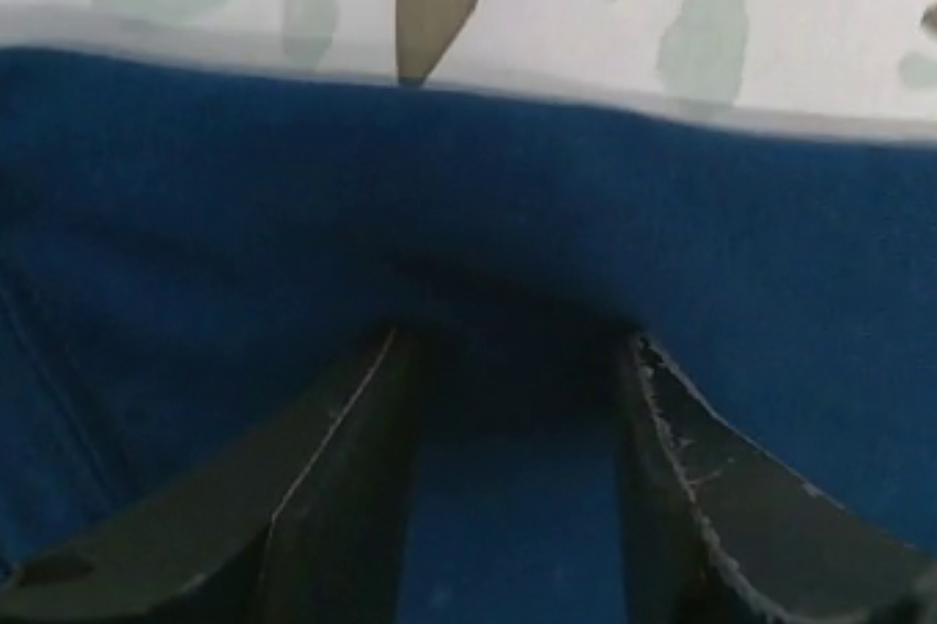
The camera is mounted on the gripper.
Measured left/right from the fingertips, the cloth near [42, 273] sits 6.1 cm left.
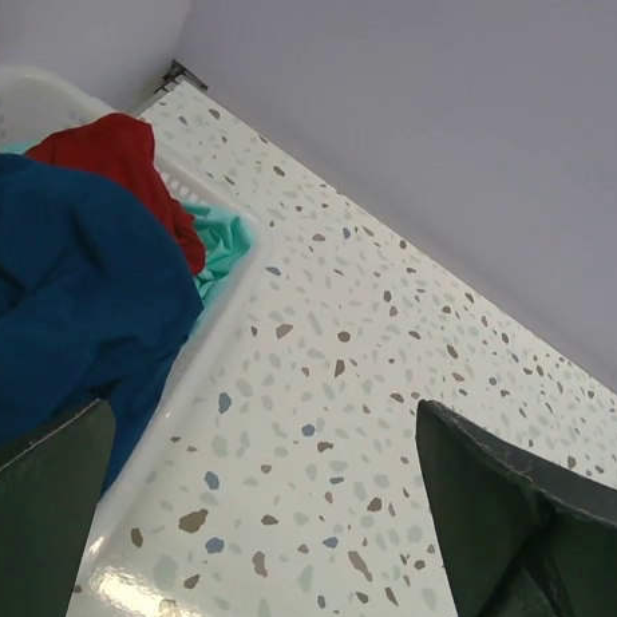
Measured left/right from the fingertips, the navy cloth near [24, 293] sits 14.8 cm left.
